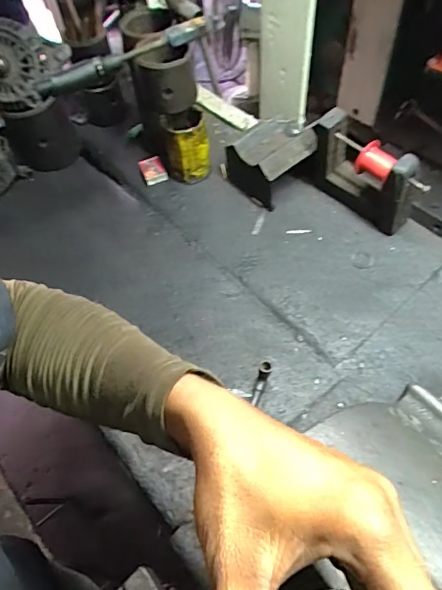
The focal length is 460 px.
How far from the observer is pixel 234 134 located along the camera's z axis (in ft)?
3.055

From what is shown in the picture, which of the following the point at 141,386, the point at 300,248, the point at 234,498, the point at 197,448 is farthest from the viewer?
the point at 300,248

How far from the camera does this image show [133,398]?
0.913 ft

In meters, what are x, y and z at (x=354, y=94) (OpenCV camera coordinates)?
(0.353, -0.531, 1.226)

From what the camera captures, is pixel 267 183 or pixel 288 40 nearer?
pixel 267 183

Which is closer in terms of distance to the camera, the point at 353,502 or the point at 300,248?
the point at 353,502

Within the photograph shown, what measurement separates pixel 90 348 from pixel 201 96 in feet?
2.497

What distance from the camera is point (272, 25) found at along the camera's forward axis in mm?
925

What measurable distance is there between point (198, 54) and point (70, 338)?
8.491 feet

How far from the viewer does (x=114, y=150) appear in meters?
0.953

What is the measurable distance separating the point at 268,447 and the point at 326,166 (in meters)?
0.662

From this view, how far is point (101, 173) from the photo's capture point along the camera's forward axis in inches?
36.28

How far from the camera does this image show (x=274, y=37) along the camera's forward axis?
0.955m

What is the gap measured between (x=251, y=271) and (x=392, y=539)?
1.863ft

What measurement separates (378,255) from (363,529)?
1.978 ft

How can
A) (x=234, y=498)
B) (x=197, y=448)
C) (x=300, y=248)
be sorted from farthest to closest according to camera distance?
(x=300, y=248), (x=197, y=448), (x=234, y=498)

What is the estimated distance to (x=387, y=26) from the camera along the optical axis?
1.094 meters

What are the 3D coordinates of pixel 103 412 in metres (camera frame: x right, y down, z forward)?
(-0.077, 0.077, 0.304)

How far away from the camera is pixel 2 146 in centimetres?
86.8

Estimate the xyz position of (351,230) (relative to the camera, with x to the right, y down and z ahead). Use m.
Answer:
(0.214, -0.106, 0.758)

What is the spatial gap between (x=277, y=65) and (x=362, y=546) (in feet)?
3.427

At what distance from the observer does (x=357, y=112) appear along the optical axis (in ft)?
4.163

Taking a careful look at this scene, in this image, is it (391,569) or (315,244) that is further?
(315,244)
